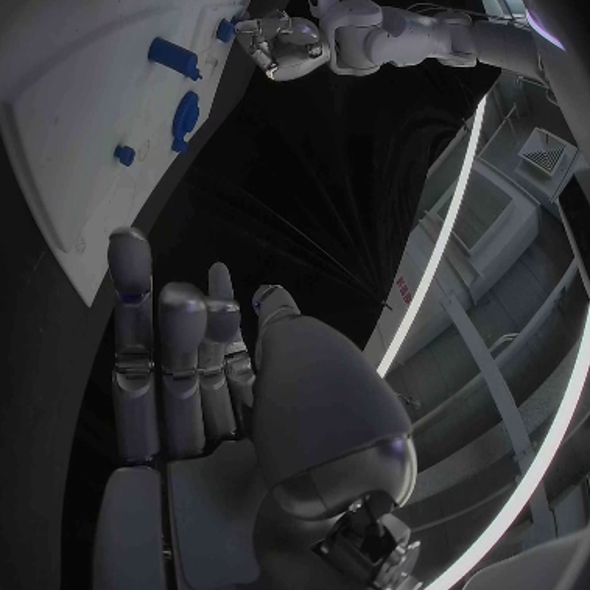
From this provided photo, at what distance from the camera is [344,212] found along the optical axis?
100.2 cm

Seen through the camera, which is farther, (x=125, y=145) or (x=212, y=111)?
(x=212, y=111)

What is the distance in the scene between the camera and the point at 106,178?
0.118 metres

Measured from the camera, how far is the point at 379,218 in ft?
3.748

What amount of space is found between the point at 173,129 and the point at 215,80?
146 mm

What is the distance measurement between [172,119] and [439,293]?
97.40 inches

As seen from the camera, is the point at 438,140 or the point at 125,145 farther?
the point at 438,140

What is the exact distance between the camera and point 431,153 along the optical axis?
3.808 ft

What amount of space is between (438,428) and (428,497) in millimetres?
526

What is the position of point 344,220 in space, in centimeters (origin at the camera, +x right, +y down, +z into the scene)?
(25.1, -30.0, 102.1)

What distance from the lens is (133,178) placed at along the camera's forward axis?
186 mm

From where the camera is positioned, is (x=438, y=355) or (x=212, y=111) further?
(x=438, y=355)

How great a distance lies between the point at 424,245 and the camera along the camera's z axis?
7.535 ft

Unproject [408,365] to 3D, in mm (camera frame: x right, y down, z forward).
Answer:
(1388, 654, 2298)

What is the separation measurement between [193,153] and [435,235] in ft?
8.614

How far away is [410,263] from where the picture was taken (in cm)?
240.2

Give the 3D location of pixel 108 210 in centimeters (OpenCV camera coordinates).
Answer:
(-18.9, -7.4, 15.6)

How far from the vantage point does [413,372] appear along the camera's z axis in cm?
221.2

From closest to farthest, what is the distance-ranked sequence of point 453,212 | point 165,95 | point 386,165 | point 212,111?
point 165,95
point 212,111
point 386,165
point 453,212

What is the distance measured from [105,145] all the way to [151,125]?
0.103 metres

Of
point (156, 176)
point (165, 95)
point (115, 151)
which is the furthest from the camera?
point (156, 176)

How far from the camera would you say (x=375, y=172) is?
3.306 feet

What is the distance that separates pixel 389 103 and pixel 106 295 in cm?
128.0
